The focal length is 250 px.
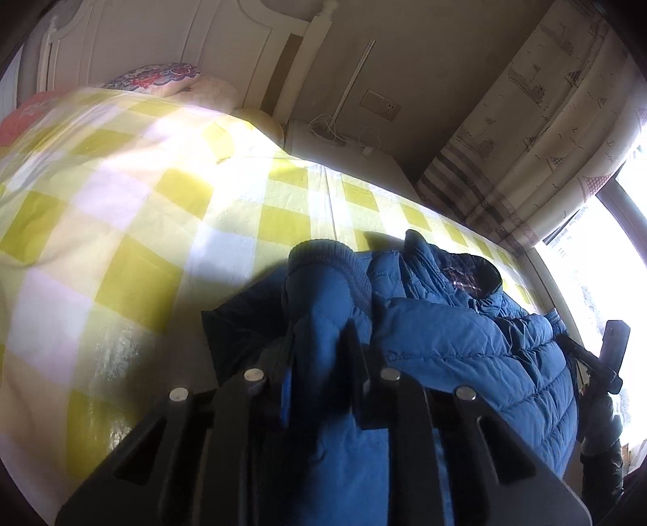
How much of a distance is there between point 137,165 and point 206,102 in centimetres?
61.1

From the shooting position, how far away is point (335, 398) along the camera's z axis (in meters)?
0.09

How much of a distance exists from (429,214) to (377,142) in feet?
2.44

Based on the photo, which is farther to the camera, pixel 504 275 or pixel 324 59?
pixel 324 59

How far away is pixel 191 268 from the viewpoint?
0.18 m

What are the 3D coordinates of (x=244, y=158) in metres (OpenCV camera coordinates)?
(-0.102, -0.141, 0.296)

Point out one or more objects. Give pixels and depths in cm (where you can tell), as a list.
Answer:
- low side cabinet [344, 150]: 86.7 cm
- blue puffer jacket [457, 340]: 16.3 cm
- bright window [607, 251]

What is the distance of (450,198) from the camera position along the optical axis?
0.88m

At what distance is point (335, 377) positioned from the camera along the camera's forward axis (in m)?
0.10

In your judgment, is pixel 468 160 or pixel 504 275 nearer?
pixel 504 275

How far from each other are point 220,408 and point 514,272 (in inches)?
27.23

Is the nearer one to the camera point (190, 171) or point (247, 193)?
point (190, 171)

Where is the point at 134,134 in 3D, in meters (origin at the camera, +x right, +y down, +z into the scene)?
(-0.190, -0.132, 0.173)

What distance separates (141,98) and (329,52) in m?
0.81

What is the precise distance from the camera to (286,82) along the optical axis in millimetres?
761

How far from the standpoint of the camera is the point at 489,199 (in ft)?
2.33

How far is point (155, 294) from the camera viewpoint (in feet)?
0.47

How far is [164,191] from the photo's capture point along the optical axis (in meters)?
0.18
